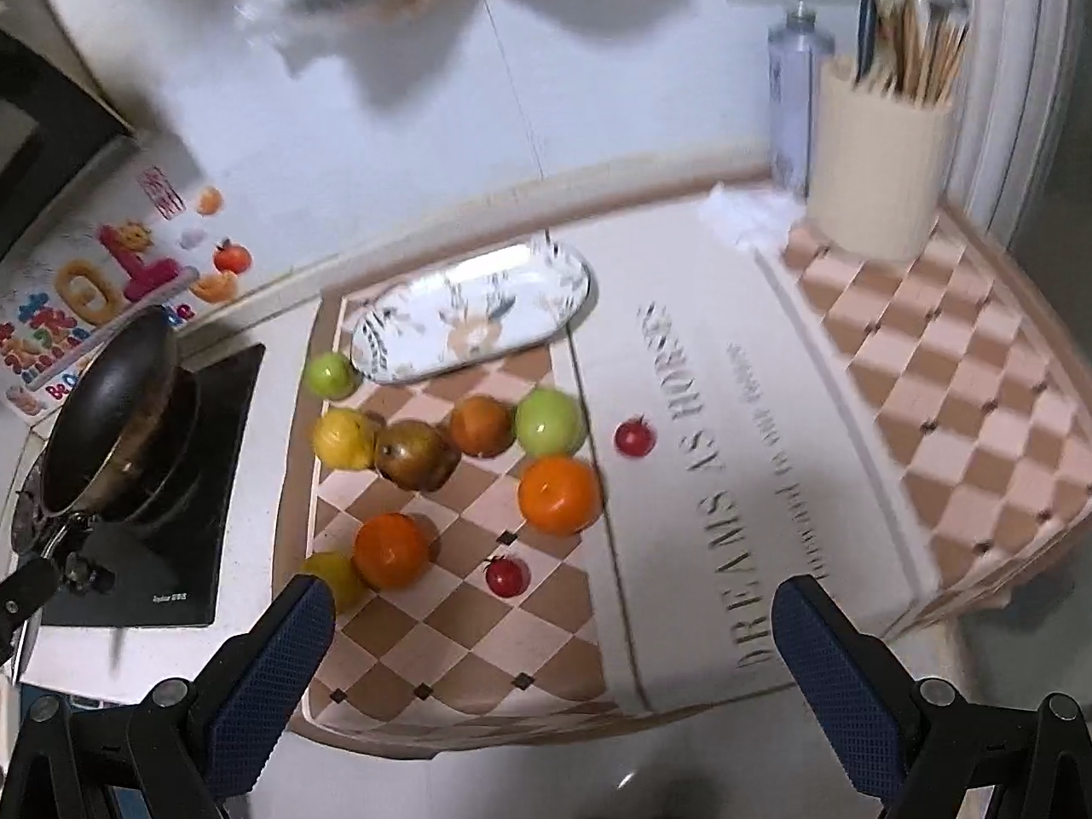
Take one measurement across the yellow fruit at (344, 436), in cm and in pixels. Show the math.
True size ~ 5.8 cm
Edges: (339, 469), (350, 409)
Apparent size = sqrt((350 - 339)**2 + (469 - 409)**2) = 61 px
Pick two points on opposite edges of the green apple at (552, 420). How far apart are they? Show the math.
True size ~ 5.7 cm
Edges: (515, 424), (583, 418)
Apparent size = sqrt((583 - 515)**2 + (424 - 418)**2) = 68 px
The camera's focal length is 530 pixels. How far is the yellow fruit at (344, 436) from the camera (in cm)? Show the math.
Depth = focal length * true size / apparent size = 530 * 5.8 / 61 = 50.4 cm
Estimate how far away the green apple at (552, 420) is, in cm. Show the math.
Depth = focal length * true size / apparent size = 530 * 5.7 / 68 = 44.4 cm
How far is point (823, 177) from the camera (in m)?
0.47
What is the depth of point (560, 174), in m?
0.62
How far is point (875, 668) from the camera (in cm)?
7.0
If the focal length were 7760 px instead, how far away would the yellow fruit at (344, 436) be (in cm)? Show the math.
Depth = focal length * true size / apparent size = 7760 * 5.8 / 61 = 737.8 cm
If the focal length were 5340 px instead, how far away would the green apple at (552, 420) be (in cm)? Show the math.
Depth = focal length * true size / apparent size = 5340 * 5.7 / 68 = 447.6 cm
